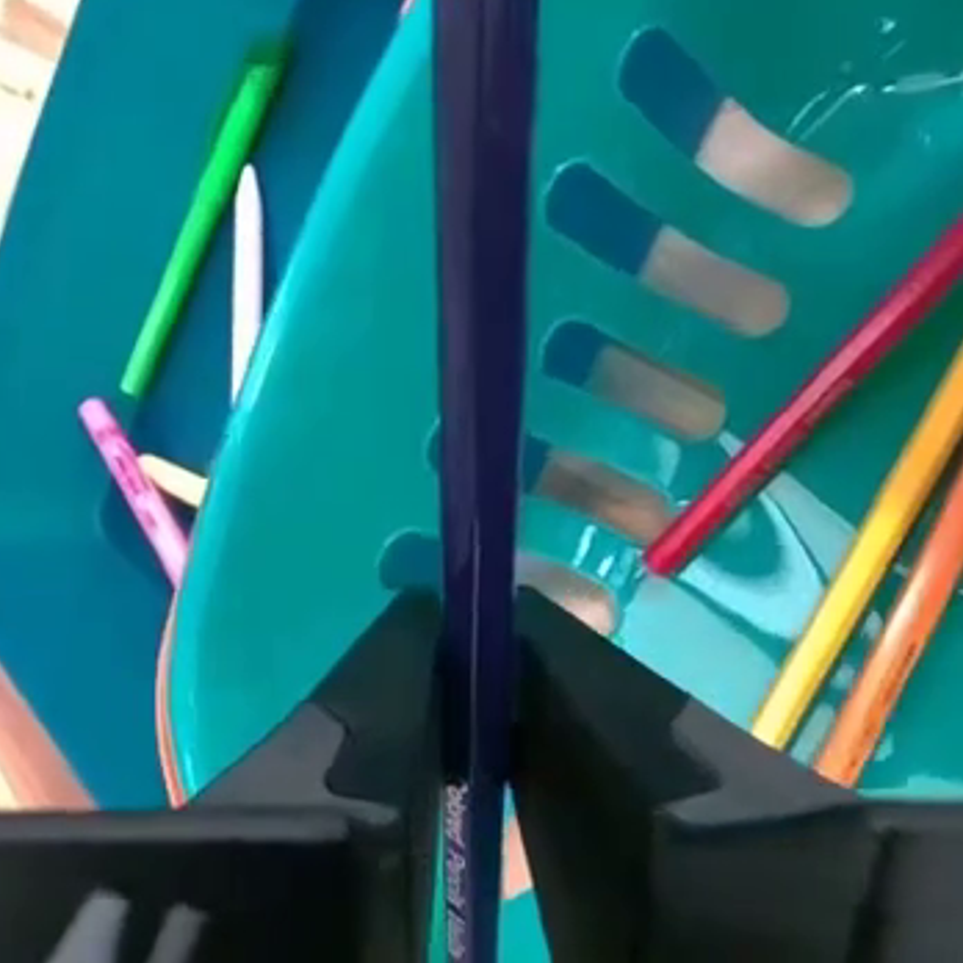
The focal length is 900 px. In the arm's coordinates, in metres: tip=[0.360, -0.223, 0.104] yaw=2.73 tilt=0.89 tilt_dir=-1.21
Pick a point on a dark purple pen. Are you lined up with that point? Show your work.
Dark purple pen: pixel (482, 549)
Spot straight below the gripper: (778, 647)
Error right in the picture: about 0.016 m (measured in the arm's xy plane; from this camera angle, the point appears left of the landing spot)
Error up in the picture: about 0.005 m
Picture right, in the arm's axes = (cos(yaw), sin(yaw)) = (cos(2.73), sin(2.73)) = (-0.916, 0.400)
Picture up, in the arm's axes = (-sin(yaw), cos(yaw)) = (-0.400, -0.916)
Move = error right * picture right + error up * picture up = 0.016 * (-0.916, 0.400) + 0.005 * (-0.400, -0.916) = (-0.017, 0.002) m
Target = tip + move = (0.360, -0.223) + (-0.017, 0.002) = (0.343, -0.221) m
Distance to move = sqrt((-0.017)^2 + 0.002^2) = 0.017 m
Lined up (within 0.02 m)? 0.017 < 0.02, so yes
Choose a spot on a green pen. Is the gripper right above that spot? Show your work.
Green pen: pixel (231, 148)
Spot straight below the gripper: (778, 647)
Error right in the picture: about -0.161 m
Error up in the picture: about 0.173 m
Picture right, in the arm's axes = (cos(yaw), sin(yaw)) = (cos(2.73), sin(2.73)) = (-0.916, 0.400)
Picture up, in the arm's axes = (-sin(yaw), cos(yaw)) = (-0.400, -0.916)
Move = error right * picture right + error up * picture up = -0.161 * (-0.916, 0.400) + 0.173 * (-0.400, -0.916) = (0.078, -0.223) m
Target = tip + move = (0.360, -0.223) + (0.078, -0.223) = (0.438, -0.446) m
Distance to move = sqrt(0.078^2 + (-0.223)^2) = 0.236 m
Lined up (within 0.02 m)? 0.236 >= 0.02, so no
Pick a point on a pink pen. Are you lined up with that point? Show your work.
Pink pen: pixel (145, 499)
Spot straight below the gripper: (778, 647)
Error right in the picture: about -0.198 m
Error up in the picture: about 0.053 m
Picture right, in the arm's axes = (cos(yaw), sin(yaw)) = (cos(2.73), sin(2.73)) = (-0.916, 0.400)
Picture up, in the arm's axes = (-sin(yaw), cos(yaw)) = (-0.400, -0.916)
Move = error right * picture right + error up * picture up = -0.198 * (-0.916, 0.400) + 0.053 * (-0.400, -0.916) = (0.160, -0.128) m
Target = tip + move = (0.360, -0.223) + (0.160, -0.128) = (0.520, -0.351) m
Distance to move = sqrt(0.160^2 + (-0.128)^2) = 0.205 m
Lined up (within 0.02 m)? 0.205 >= 0.02, so no
